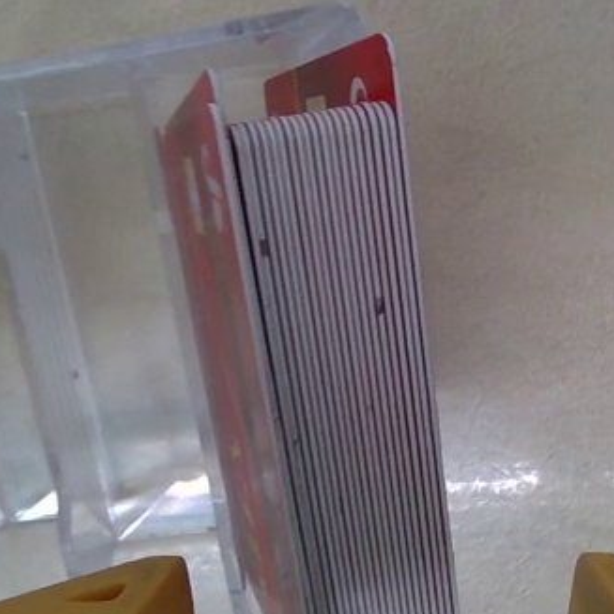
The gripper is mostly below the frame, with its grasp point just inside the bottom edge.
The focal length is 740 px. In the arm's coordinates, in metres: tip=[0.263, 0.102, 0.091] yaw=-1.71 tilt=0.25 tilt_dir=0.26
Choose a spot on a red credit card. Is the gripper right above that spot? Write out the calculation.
Red credit card: at (353, 74)
Where the gripper would land: (383, 584)
Offset right in the image ~ -0.005 m
Offset up in the image ~ 0.063 m
Image right, in the arm's axes = (cos(yaw), sin(yaw)) = (cos(-1.71), sin(-1.71)) = (-0.139, -0.990)
Image up, in the arm's axes = (-sin(yaw), cos(yaw)) = (0.990, -0.139)
Move = offset right * image right + offset up * image up = -0.005 * (-0.139, -0.990) + 0.063 * (0.990, -0.139) = (0.063, -0.004) m
Target = tip + move = (0.263, 0.102) + (0.063, -0.004) = (0.326, 0.098) m
Length of the move = sqrt(0.063**2 + (-0.004)**2) = 0.063 m
Lined up (within 0.02 m)? 0.063 >= 0.02, so no
